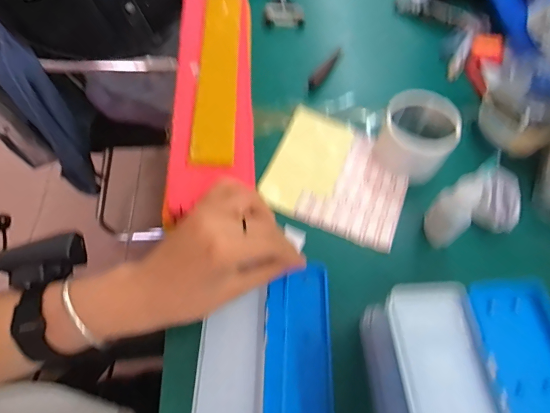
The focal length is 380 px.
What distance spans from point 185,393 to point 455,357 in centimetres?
20.3

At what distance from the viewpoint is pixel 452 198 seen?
0.344 m

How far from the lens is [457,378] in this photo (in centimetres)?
23.8

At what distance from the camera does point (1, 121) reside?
2.460 feet

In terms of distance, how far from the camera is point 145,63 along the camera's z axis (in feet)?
2.241

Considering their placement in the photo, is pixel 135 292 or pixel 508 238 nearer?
pixel 135 292

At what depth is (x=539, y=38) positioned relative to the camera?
1.455 feet

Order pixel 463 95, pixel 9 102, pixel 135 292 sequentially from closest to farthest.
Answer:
pixel 135 292 < pixel 463 95 < pixel 9 102

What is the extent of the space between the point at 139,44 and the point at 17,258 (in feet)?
1.803

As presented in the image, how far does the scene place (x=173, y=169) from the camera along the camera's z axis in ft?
1.173

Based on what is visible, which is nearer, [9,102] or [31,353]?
[31,353]

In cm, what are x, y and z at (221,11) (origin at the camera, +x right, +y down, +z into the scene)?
(-6.7, -24.5, 47.1)

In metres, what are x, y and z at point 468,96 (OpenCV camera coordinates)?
(0.249, -0.142, 0.484)

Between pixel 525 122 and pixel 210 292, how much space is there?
37.2cm

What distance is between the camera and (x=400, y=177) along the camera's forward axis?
416mm

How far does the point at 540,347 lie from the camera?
245mm

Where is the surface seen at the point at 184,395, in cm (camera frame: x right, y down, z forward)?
(-7.2, 15.1, 30.0)

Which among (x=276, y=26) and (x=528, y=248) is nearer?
(x=528, y=248)

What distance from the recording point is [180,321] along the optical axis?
1.012 feet

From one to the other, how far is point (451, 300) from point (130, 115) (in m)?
0.729

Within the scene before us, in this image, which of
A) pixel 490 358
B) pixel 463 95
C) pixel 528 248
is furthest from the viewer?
pixel 463 95

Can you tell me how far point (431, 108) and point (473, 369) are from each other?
28.6 centimetres

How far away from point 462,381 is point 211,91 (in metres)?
0.346
